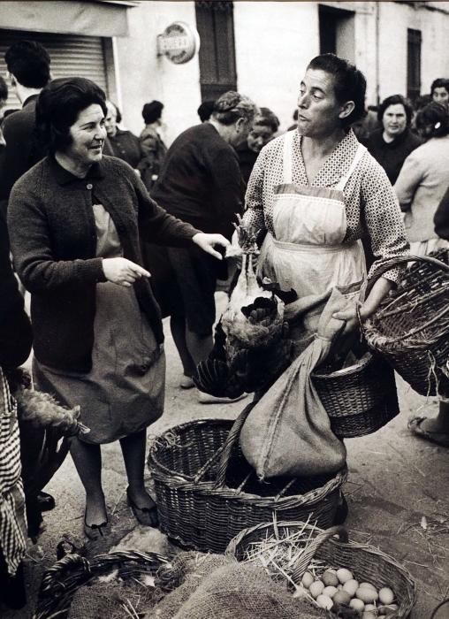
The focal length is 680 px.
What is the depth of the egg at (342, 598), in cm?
239.3
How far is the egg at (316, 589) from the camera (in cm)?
242.4
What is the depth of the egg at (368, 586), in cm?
246.3
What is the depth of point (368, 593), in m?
2.426
